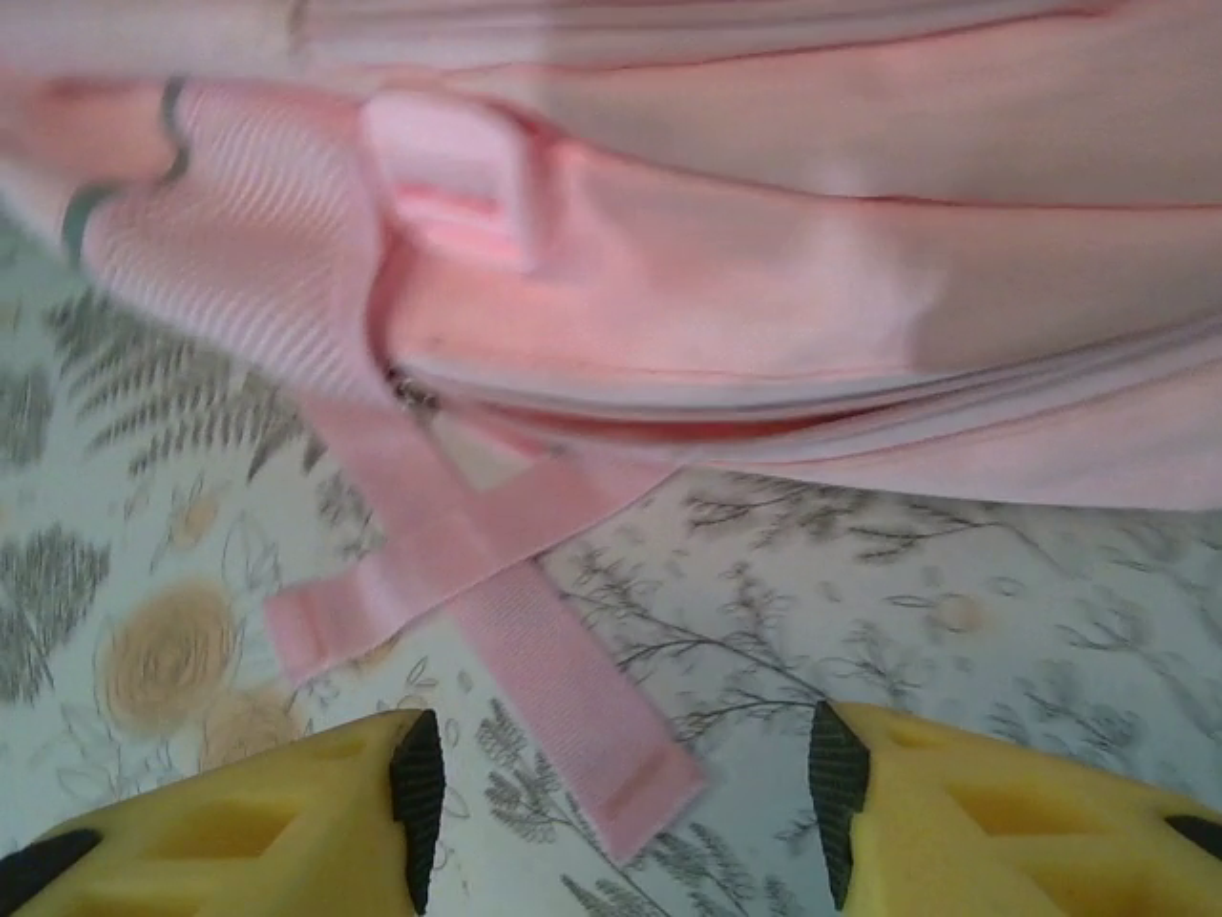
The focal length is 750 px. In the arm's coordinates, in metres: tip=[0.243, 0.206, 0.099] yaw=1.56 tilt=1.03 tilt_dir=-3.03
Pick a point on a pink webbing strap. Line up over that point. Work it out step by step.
Pink webbing strap: at (554, 669)
Spot straight below the gripper: (701, 822)
Error right in the picture ≈ -0.032 m
Error up in the picture ≈ 0.035 m
Picture right, in the arm's axes = (cos(yaw), sin(yaw)) = (cos(1.56), sin(1.56)) = (0.011, 1.000)
Picture up, in the arm's axes = (-sin(yaw), cos(yaw)) = (-1.000, 0.011)
Move = error right × picture right + error up × picture up = -0.032 × (0.011, 1.000) + 0.035 × (-1.000, 0.011) = (-0.035, -0.032) m
New position = tip + move = (0.243, 0.206) + (-0.035, -0.032) = (0.208, 0.174) m
Length of the move = √((-0.035)² + (-0.032)²) = 0.047 m
Lined up to begin with (within 0.02 m)? 0.047 ≥ 0.02, so no
